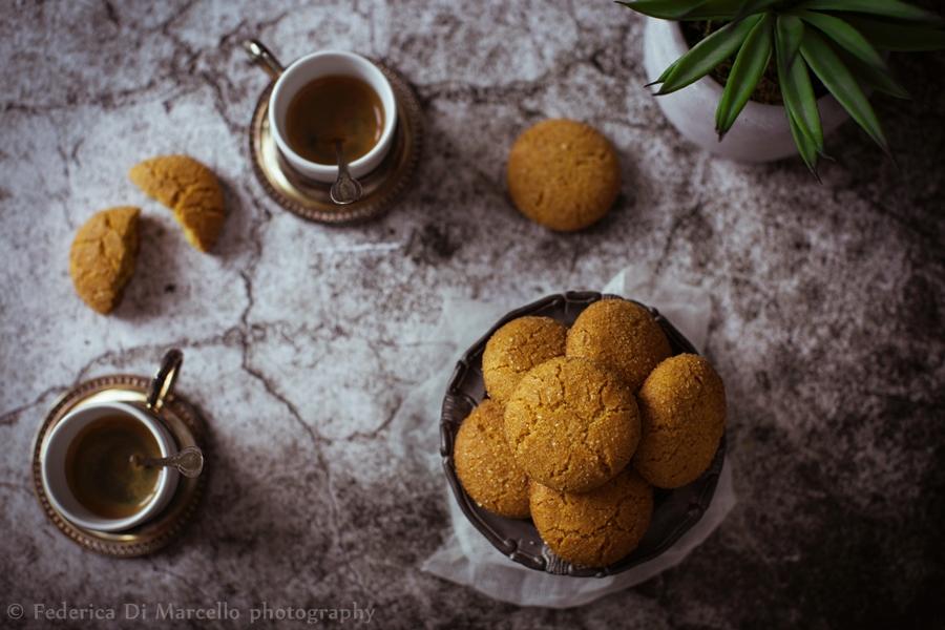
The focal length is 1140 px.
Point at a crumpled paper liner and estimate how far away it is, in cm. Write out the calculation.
Position in the image: (465, 538)
Endpoints: (487, 594), (629, 267)
Span in the image = √((629 - 487)² + (594 - 267)²) = 357 px
Real span ≈ 25.3 cm
Depth = focal length · real span / span in the image = 1140 · 25.3 / 357 = 80.8 cm
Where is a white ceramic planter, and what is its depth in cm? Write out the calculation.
Position in the image: (705, 98)
Endpoints: (644, 60), (795, 150)
Span in the image = √((795 - 644)² + (150 - 60)²) = 176 px
Real span ≈ 11.7 cm
Depth = focal length · real span / span in the image = 1140 · 11.7 / 176 = 75.8 cm
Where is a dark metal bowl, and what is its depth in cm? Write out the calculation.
Position in the image: (524, 530)
Endpoints: (463, 354), (656, 555)
Span in the image = √((656 - 463)² + (555 - 354)²) = 279 px
Real span ≈ 17.5 cm
Depth = focal length · real span / span in the image = 1140 · 17.5 / 279 = 71.5 cm
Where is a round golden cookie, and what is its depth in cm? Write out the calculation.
Position in the image: (571, 424)
Endpoints: (520, 382), (624, 466)
Span in the image = √((624 - 520)² + (466 - 382)²) = 134 px
Real span ≈ 7.6 cm
Depth = focal length · real span / span in the image = 1140 · 7.6 / 134 = 64.7 cm
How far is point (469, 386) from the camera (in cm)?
72.7
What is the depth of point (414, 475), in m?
0.81
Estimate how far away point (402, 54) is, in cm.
84.0
